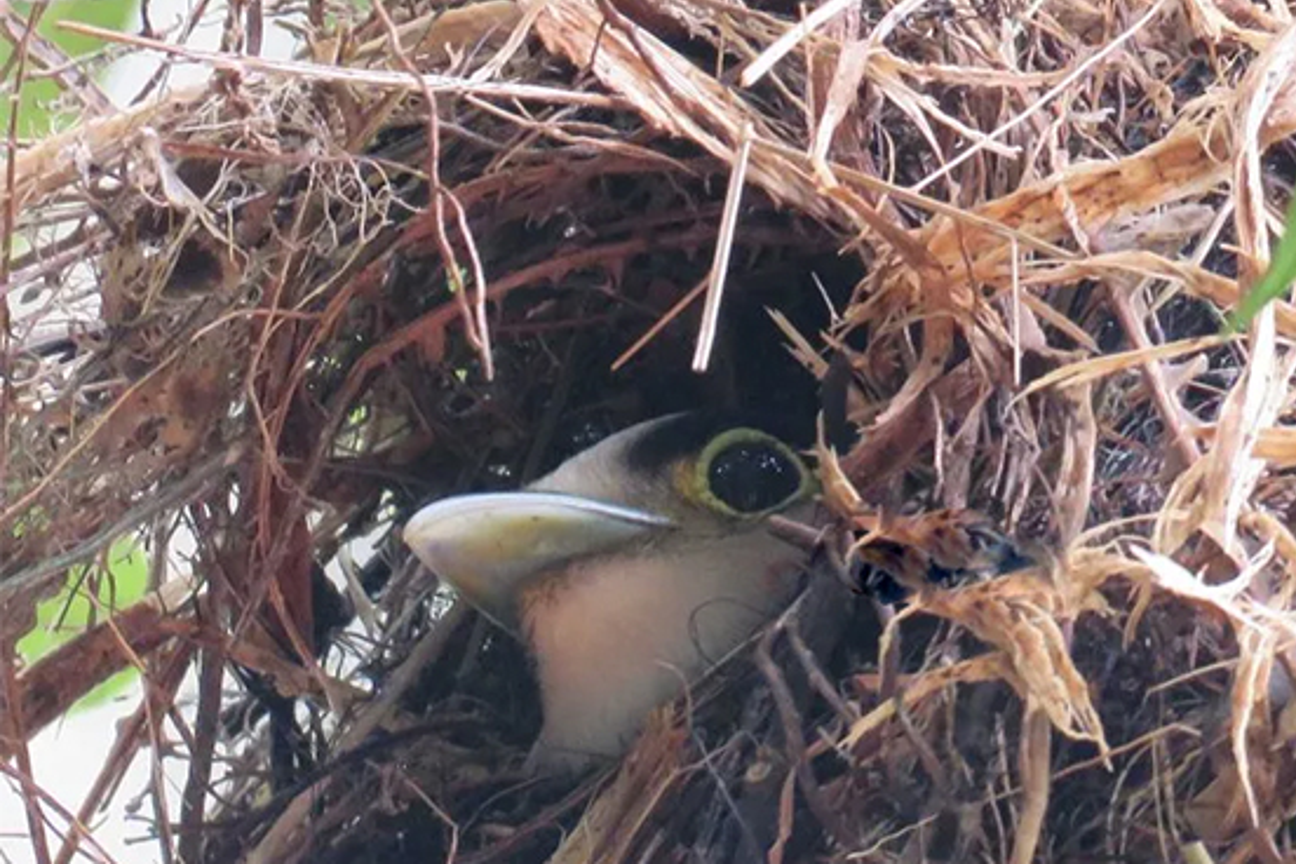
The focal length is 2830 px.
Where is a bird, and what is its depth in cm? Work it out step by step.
Position in the image: (628, 571)
Endpoints: (515, 632), (801, 463)
Span in pixels = sqrt((801 - 515)^2 + (632 - 463)^2) = 332 px
Actual span: about 3.2 cm
Depth = focal length * actual span / span in pixels = 2830 * 3.2 / 332 = 27.3 cm
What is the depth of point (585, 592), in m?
0.267
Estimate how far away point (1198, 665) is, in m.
0.221
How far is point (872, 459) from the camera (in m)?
0.234
